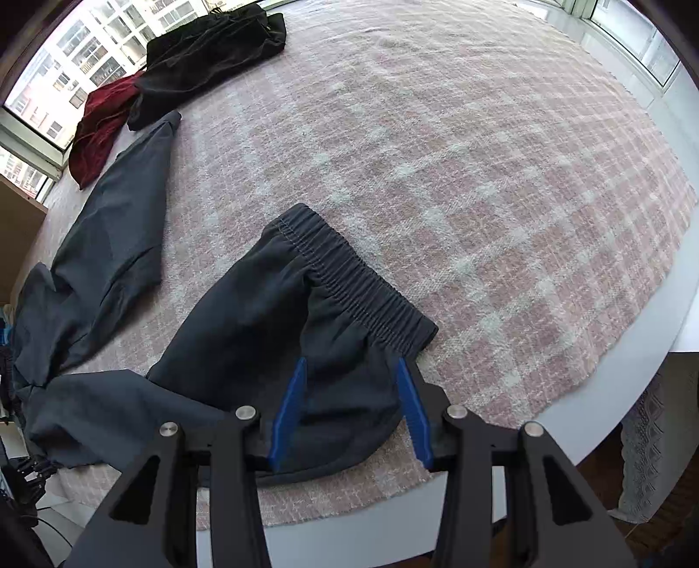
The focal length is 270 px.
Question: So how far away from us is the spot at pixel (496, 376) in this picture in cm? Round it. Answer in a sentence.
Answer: It's roughly 14 cm from the lens.

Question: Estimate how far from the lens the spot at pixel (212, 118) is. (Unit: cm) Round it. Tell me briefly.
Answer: Around 20 cm.

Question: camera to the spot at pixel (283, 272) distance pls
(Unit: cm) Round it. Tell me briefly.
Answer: Roughly 15 cm from the viewpoint.

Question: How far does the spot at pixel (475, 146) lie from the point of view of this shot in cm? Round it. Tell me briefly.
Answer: 17 cm from the camera.

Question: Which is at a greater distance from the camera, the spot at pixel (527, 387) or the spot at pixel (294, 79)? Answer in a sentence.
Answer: The spot at pixel (294, 79), it's more distant.

